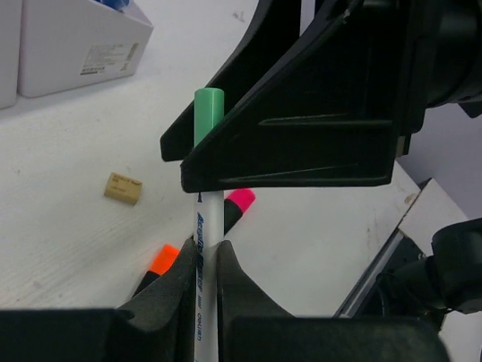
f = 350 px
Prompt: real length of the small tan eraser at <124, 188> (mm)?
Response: I'd guess 33 mm.

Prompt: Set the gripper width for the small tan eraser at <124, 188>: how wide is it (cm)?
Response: 2.3 cm

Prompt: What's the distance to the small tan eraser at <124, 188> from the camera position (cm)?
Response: Somewhere near 34.0 cm.

